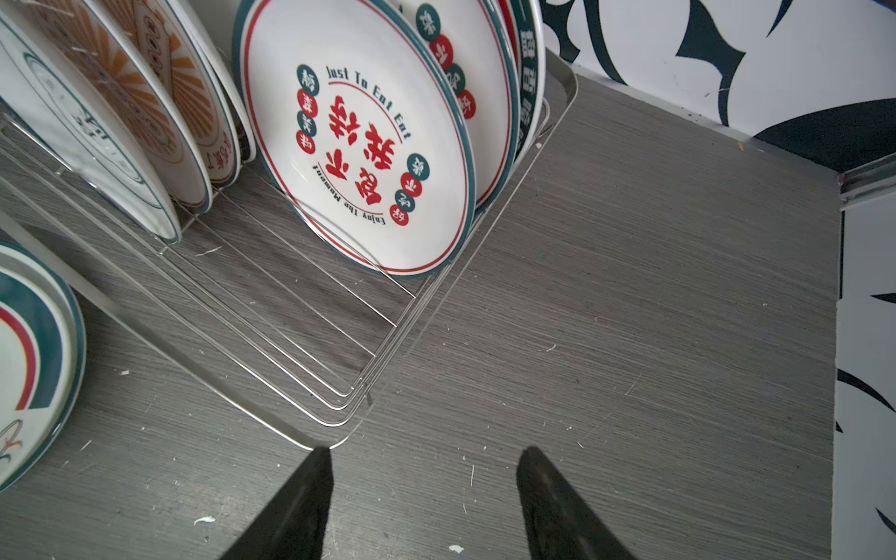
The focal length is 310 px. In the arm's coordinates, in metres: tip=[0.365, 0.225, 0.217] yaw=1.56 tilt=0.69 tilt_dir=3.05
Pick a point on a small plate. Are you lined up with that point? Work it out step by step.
Small plate: pixel (76, 24)
Where the gripper would land if lowered straight down: (410, 390)
Error right in the image ≈ -0.200 m
Error up in the image ≈ 0.208 m
Image right, in the arm's axes = (cos(yaw), sin(yaw)) = (cos(1.56), sin(1.56)) = (0.011, 1.000)
Image up, in the arm's axes = (-sin(yaw), cos(yaw)) = (-1.000, 0.011)
Move = error right × image right + error up × image up = -0.200 × (0.011, 1.000) + 0.208 × (-1.000, 0.011) = (-0.210, -0.198) m
Target = tip + move = (0.365, 0.225) + (-0.210, -0.198) = (0.155, 0.027) m
Length of the move = √((-0.210)² + (-0.198)²) = 0.289 m
Lined up (within 0.02 m)? 0.289 ≥ 0.02, so no
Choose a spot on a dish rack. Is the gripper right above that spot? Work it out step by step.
Dish rack: pixel (315, 323)
Where the gripper would land if lowered straight down: (410, 390)
Error right in the image ≈ -0.090 m
Error up in the image ≈ 0.058 m
Image right, in the arm's axes = (cos(yaw), sin(yaw)) = (cos(1.56), sin(1.56)) = (0.011, 1.000)
Image up, in the arm's axes = (-sin(yaw), cos(yaw)) = (-1.000, 0.011)
Move = error right × image right + error up × image up = -0.090 × (0.011, 1.000) + 0.058 × (-1.000, 0.011) = (-0.059, -0.089) m
Target = tip + move = (0.365, 0.225) + (-0.059, -0.089) = (0.306, 0.136) m
Length of the move = √((-0.059)² + (-0.089)²) = 0.107 m
Lined up (within 0.02 m)? 0.107 ≥ 0.02, so no
